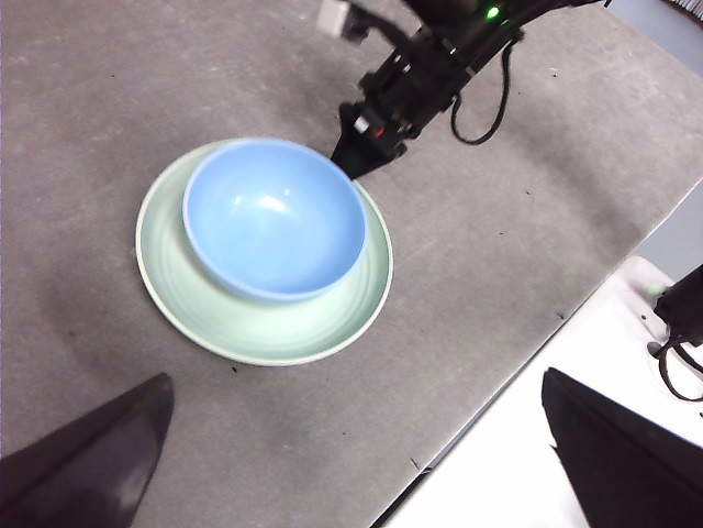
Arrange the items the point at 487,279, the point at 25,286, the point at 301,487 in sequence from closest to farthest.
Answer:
the point at 301,487 < the point at 25,286 < the point at 487,279

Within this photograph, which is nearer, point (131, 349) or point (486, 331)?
point (131, 349)

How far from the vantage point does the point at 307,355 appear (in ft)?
1.28

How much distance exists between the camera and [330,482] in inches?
14.43

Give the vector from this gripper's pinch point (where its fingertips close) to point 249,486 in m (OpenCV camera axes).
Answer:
(-0.078, 0.127, 0.229)

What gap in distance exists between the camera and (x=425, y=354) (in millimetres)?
441

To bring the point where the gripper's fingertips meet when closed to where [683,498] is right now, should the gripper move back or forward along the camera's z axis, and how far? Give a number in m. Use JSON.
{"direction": "back", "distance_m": 0.049}

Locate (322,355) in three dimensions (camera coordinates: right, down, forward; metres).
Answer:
(-0.030, 0.072, 0.393)

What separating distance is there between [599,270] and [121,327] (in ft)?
1.57

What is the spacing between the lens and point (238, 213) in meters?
0.43

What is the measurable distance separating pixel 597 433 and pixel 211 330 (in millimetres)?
334

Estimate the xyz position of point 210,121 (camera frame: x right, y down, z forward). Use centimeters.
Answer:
(-15.8, -15.1, 52.8)

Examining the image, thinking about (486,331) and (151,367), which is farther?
(486,331)

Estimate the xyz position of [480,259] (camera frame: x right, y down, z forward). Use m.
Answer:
(0.125, -0.006, 0.517)

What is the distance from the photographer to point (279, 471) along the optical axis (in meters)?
0.36

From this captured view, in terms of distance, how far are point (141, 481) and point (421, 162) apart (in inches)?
20.03

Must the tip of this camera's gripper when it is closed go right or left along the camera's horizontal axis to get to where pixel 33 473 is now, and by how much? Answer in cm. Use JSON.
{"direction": "left", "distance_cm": 5.2}

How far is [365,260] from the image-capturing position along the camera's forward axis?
17.81 inches

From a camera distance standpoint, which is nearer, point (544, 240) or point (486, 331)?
point (486, 331)

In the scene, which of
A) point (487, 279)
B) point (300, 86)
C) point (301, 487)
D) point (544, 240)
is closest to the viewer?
point (301, 487)

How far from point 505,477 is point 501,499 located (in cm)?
1.7

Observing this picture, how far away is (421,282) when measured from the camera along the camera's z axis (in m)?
0.48

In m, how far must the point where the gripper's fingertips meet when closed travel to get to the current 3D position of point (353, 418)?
0.29

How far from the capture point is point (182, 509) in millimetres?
335

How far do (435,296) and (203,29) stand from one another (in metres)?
0.43

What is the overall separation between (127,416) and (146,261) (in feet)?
1.03

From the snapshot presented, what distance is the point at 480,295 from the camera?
49.1 cm
